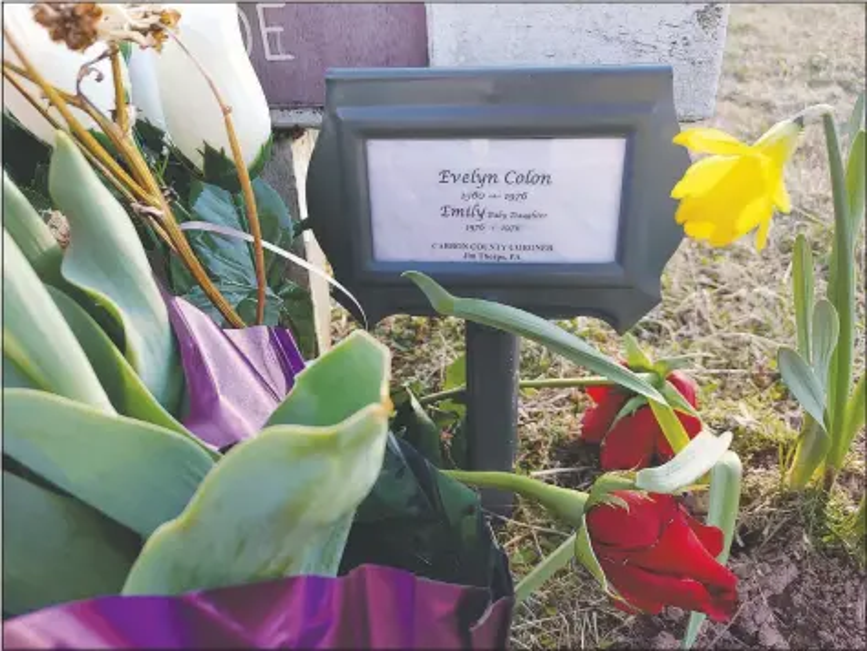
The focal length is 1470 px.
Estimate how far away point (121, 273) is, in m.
0.470
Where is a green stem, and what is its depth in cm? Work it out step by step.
Position in the image: (842, 302)
Edge pixels: (831, 116), (831, 481)
Size in the image = 481 - 116 = 365 px
Actual size ~ 17.1 cm
Depth = focal length * actual size / size in the image = 1470 * 17.1 / 365 = 68.9 cm
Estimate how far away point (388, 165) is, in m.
0.609
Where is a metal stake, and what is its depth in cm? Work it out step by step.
Position in the image: (492, 406)
Edge pixels: (489, 328), (496, 512)
Size in the image = sqrt((496 - 489)**2 + (512 - 328)**2) = 184 px
Actual size ~ 8.6 cm
Depth = focal length * actual size / size in the image = 1470 * 8.6 / 184 = 68.7 cm
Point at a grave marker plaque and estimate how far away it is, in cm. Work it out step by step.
Position in the image: (498, 202)
Edge pixels: (308, 198), (674, 209)
Size in the image = sqrt((674 - 308)**2 + (209 - 198)**2) = 366 px
Actual size ~ 15.2 cm
Depth = focal length * actual size / size in the image = 1470 * 15.2 / 366 = 61.0 cm
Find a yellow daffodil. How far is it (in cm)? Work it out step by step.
Position in the image: (734, 183)
Edge pixels: (686, 234), (798, 117)
Size in the image = sqrt((798 - 686)**2 + (234 - 117)**2) = 162 px
Actual size ~ 6.3 cm
Depth = focal length * actual size / size in the image = 1470 * 6.3 / 162 = 57.2 cm
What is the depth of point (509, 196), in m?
0.614
